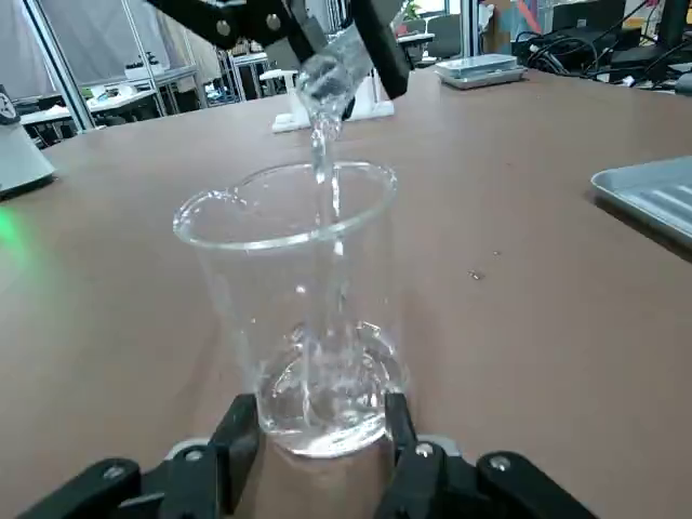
The spot at (x=227, y=221) has a depth from the camera of 15.8 centimetres.
In this photo, of the spot at (x=211, y=413) and the spot at (x=470, y=182), the one closer to the camera is the spot at (x=211, y=413).
The scene depth at the spot at (x=70, y=302) is 31.2 centimetres.
